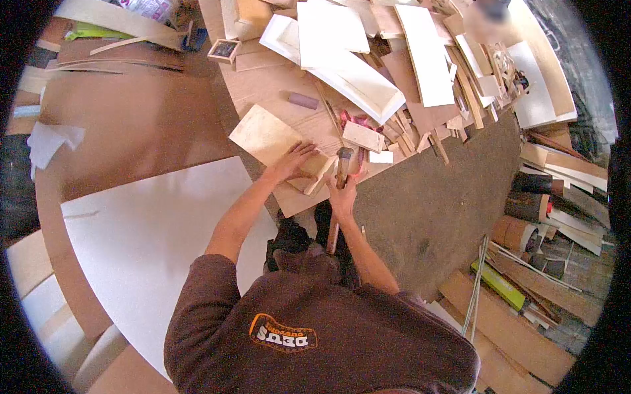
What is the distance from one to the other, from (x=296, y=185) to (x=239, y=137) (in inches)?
9.96

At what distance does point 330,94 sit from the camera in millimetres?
664

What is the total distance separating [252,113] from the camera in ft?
2.02

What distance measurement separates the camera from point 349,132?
680 mm

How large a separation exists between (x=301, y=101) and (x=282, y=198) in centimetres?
34.6

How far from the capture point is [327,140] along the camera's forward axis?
68.5cm

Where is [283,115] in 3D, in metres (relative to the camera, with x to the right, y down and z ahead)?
(-0.109, -0.281, 0.658)

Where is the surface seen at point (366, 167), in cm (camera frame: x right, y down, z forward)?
(18.1, -10.6, 70.8)

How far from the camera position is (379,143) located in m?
0.68

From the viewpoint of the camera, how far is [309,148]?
64.3 cm

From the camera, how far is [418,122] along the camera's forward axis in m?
0.70

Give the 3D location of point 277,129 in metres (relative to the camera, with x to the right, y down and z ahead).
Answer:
(-0.122, -0.221, 0.630)

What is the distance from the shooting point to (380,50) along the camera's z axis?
592 mm

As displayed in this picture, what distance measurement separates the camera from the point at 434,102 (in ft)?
2.07
